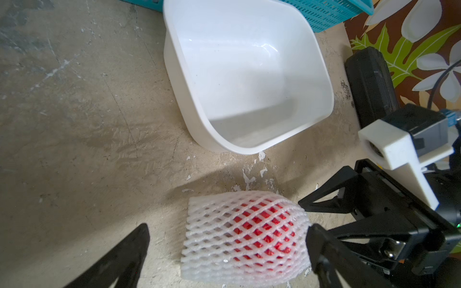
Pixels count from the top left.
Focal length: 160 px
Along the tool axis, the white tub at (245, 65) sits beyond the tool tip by 0.214m.
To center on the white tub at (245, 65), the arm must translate right.
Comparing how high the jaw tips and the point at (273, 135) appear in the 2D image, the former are lower.
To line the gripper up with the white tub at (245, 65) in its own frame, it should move 0.026m to the right and 0.074m up.
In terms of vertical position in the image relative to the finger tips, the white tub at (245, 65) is further up.
